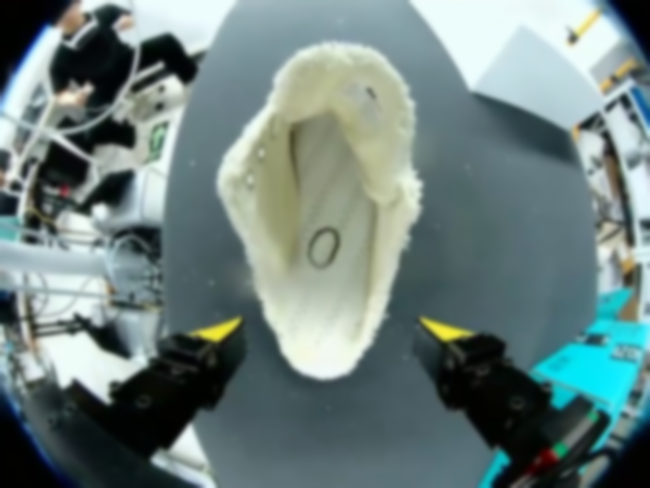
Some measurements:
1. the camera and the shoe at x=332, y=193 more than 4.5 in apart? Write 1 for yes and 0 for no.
1
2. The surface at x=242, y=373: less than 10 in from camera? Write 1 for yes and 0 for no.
1
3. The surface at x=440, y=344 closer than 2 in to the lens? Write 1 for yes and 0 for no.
0
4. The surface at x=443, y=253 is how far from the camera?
7.4 in
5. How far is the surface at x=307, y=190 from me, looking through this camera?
7.3 in
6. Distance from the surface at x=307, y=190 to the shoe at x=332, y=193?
0.8 in
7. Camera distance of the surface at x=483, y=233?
7.4 in
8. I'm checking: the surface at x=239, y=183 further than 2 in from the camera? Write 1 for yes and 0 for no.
1
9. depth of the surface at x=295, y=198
6.9 in
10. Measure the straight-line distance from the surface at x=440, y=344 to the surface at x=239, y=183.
4.3 in
